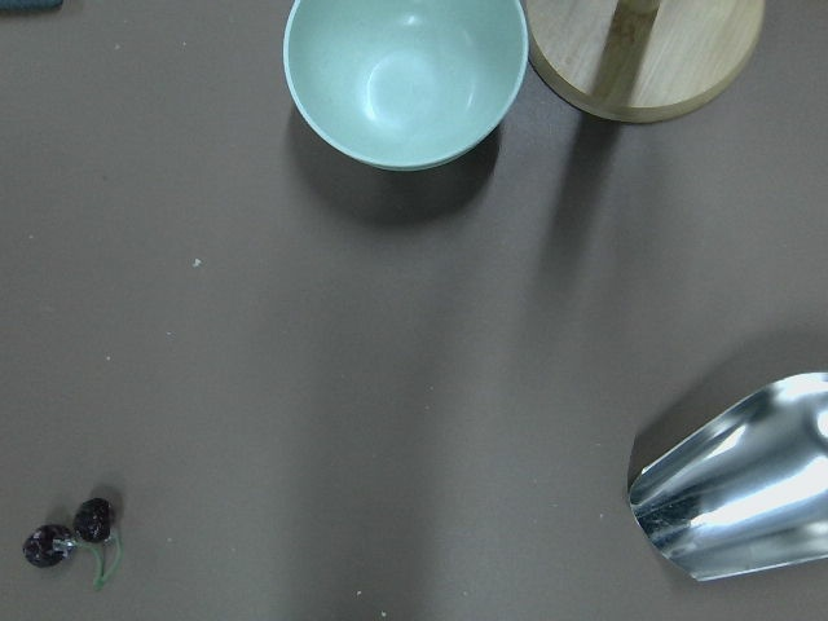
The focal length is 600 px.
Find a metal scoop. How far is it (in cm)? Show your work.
Pixel: (734, 503)
Opposite edges: (723, 413), (754, 570)
Size in pixels = √((754 - 723)² + (570 - 413)²) = 160 px
Physical size ≈ 9.2 cm
Distance from the camera = focal length · physical size / size in pixels = 600 · 9.2 / 160 = 34.5 cm
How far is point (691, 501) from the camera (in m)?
0.347
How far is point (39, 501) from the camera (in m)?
0.381
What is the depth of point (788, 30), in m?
0.375
